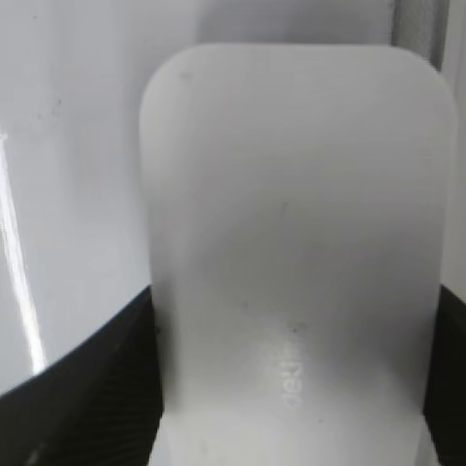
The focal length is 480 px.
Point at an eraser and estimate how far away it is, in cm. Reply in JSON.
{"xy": [294, 215], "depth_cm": 9.3}
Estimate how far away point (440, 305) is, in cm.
10.2
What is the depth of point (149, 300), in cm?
10.5
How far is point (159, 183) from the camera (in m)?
0.093
